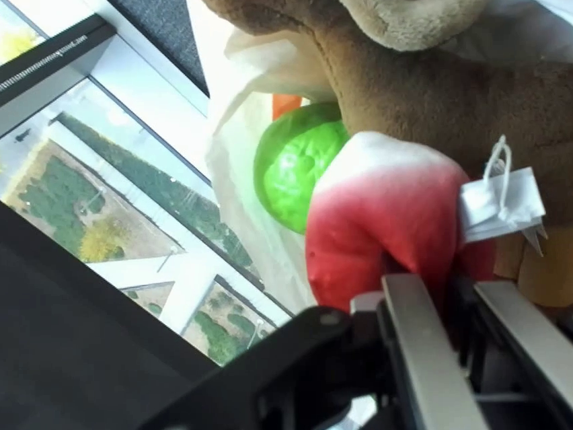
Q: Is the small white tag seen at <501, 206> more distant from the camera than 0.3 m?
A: no
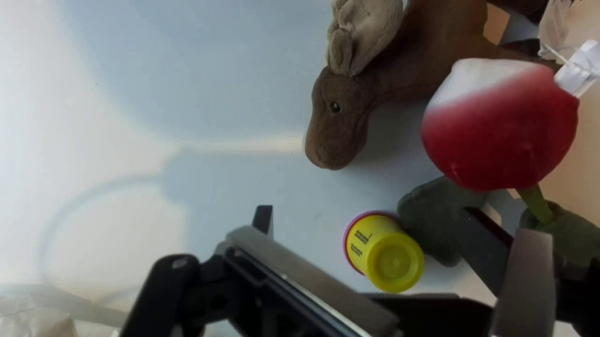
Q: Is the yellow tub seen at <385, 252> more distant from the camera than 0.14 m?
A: yes
